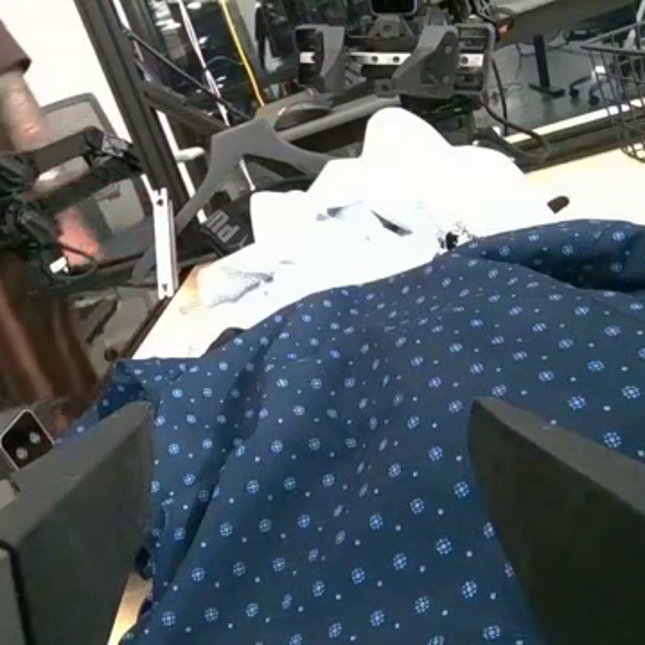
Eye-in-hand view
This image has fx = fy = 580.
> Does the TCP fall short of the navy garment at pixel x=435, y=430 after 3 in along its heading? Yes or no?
Yes.
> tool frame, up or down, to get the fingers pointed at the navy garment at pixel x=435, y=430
Down.
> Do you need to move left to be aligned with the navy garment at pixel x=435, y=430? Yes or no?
No.
